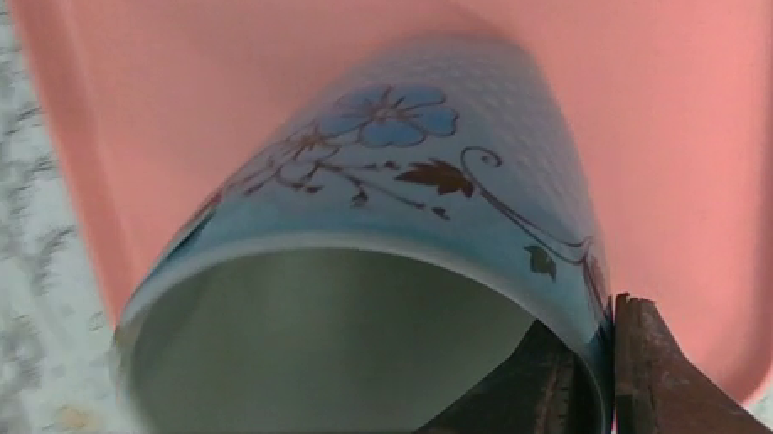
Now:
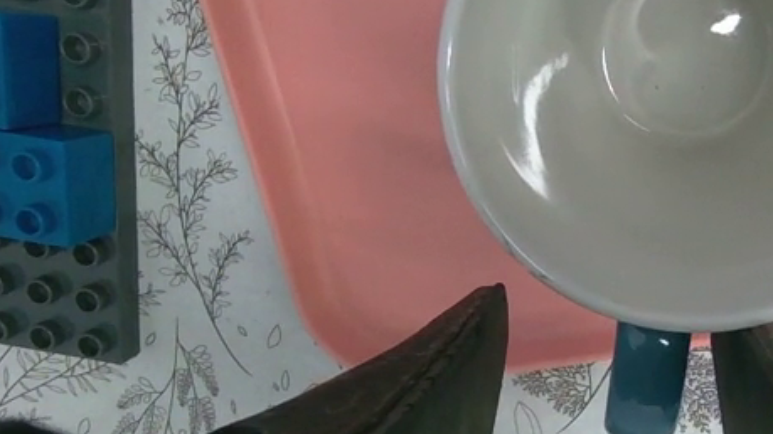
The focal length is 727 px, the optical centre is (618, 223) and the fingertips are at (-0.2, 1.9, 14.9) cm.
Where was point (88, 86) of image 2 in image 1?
out of view
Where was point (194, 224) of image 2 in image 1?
[22, 209]
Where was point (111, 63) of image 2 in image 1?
out of view
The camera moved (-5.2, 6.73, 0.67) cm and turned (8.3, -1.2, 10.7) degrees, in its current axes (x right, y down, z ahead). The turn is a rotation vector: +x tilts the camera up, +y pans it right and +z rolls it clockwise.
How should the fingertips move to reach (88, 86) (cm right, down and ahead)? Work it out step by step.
Match in image 1: out of view, so can't triangulate
Depth: about 21.5 cm
Right of the camera: about -15.9 cm
Down from the camera: about -4.1 cm
From the fingertips = (right, down, depth) - fingertips = (-15.9, -4.1, 21.5) - (-0.2, 1.9, 14.9) = (-15.7, -6.0, 6.6) cm
If I closed now, would that point be between the fingertips? no
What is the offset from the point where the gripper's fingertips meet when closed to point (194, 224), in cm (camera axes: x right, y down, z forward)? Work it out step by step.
Match in image 1: (22, 209)
Lens distortion: small
Corrected for the turn = (22, 209) rotated by (-8.3, 1.2, -10.7) degrees = (54, 424)
Parallax in y = 424 - 224 = 200 px
Pixels from centre = 424 - 223 = 201 px
Depth = (focal length * move down - pixels from centre * move ahead) / parallax = (727 * 6.73 - 201 * 0.67) / 200 = (4892.71 - 134.67) / 200 = 4758.04 / 200 = 23.8 cm
Right of the camera = (x - centre x) * depth / focal length = (194 - 618) * 23.8 / 727 = -13.9 cm
Down from the camera = (y - centre y) * depth / focal length = (224 - 223) * 23.8 / 727 = 0.0 cm
From the fingertips = (right, down, depth) - fingertips = (-13.9, 0.0, 23.8) - (-0.2, 1.9, 14.9) = (-13.7, -1.9, 8.9) cm
If I closed now, would that point be between the fingertips? no
